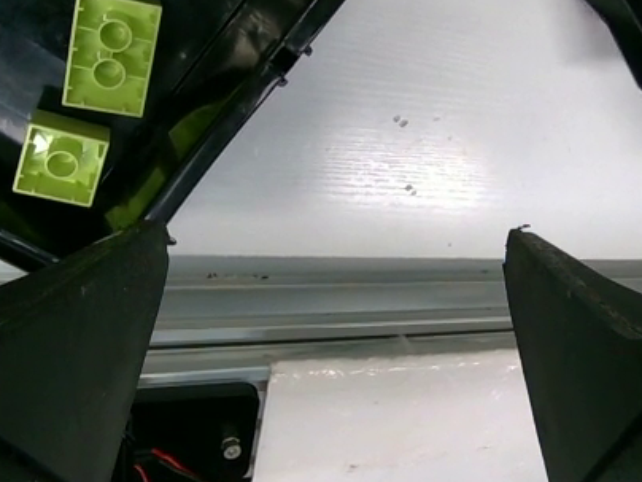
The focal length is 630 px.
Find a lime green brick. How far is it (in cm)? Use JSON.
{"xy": [115, 24], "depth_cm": 24.7}
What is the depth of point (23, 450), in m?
0.087
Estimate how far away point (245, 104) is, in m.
0.220
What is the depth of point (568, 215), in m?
0.399
